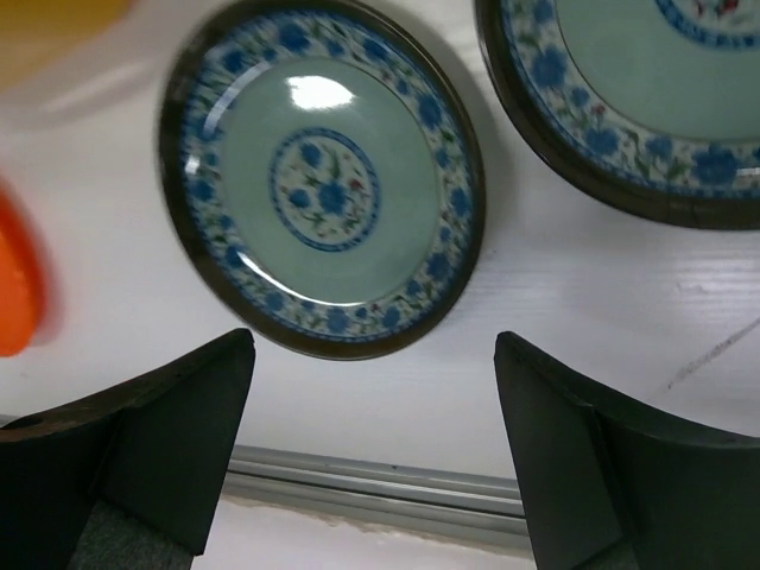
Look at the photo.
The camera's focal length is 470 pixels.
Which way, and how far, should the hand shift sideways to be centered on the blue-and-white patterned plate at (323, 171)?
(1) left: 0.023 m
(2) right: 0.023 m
1
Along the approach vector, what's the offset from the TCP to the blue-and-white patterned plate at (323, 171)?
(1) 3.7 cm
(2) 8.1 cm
2
